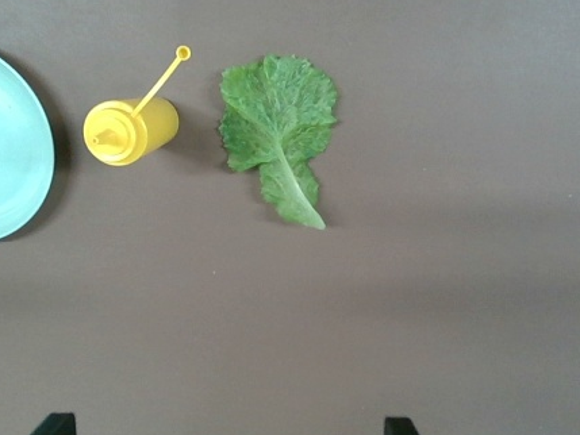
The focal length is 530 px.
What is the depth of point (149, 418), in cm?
61.0
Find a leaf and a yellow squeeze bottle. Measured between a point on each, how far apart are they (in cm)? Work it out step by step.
Leaf: pixel (276, 122), depth ~ 49.7 cm
Yellow squeeze bottle: pixel (123, 129), depth ~ 37.3 cm
Difference in the image plane ~ 11.5 cm
Depth difference = 49.7 - 37.3 = 12.4 cm
Distance = sqrt(difference in the image plane**2 + depth difference**2) = sqrt(11.5**2 + 12.4**2) = 16.9 cm
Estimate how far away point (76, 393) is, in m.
0.602
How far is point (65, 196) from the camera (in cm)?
54.0
